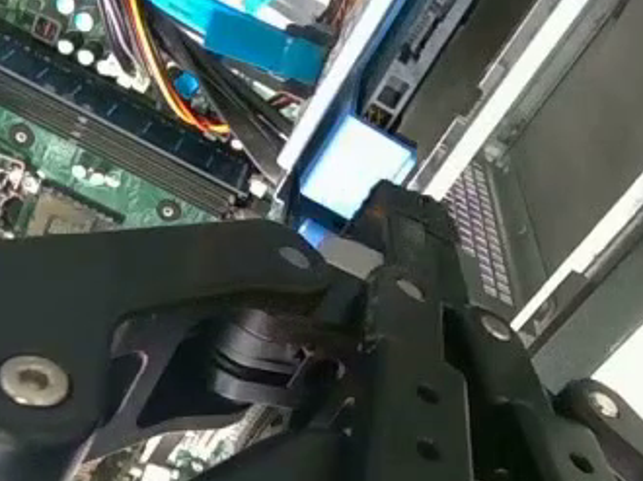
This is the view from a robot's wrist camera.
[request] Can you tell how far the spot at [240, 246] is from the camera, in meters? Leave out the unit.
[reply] 0.11
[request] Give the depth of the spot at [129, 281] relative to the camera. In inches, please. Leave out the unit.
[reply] 4
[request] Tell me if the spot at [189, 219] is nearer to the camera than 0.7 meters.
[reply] yes
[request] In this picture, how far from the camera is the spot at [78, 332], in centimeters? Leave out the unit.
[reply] 8
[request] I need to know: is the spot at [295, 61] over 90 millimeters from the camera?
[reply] yes
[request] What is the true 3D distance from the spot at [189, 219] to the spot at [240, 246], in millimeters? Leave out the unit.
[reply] 278
